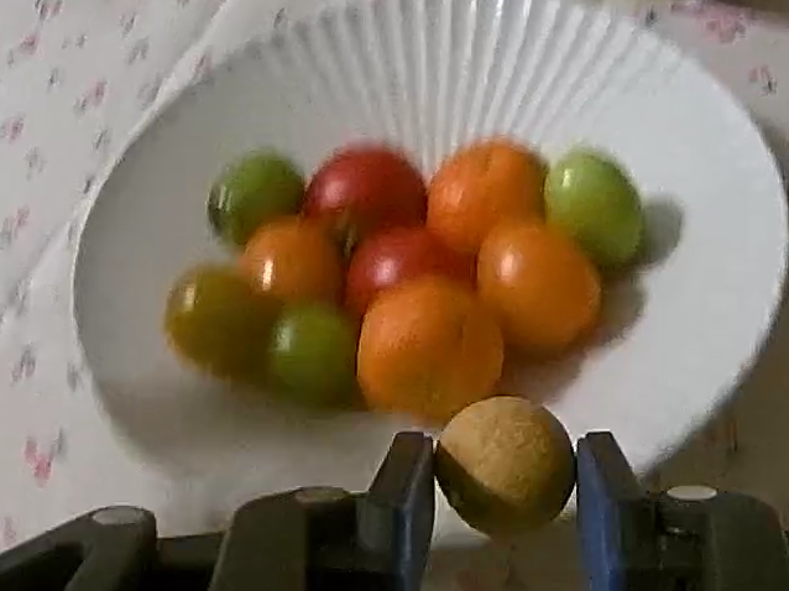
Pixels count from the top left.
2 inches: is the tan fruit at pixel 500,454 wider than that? No
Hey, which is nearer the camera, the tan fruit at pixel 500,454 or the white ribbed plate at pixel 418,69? The tan fruit
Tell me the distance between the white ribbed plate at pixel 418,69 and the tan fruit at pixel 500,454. ~9 inches
